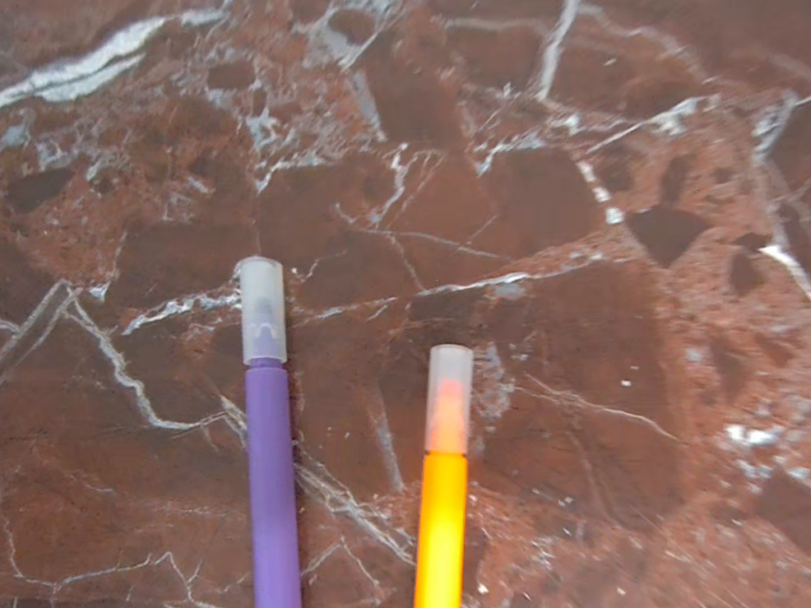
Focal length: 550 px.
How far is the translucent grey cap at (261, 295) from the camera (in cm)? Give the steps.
Physical size ≈ 3.6 cm
Endpoints: (258, 256), (266, 358)
Size in pixels = √((266 - 258)² + (358 - 256)²) = 102 px
Depth = focal length × physical size / size in pixels = 550 × 3.6 / 102 = 19.4 cm
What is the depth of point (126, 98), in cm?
23.0
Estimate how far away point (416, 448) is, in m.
0.204
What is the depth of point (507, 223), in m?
0.217
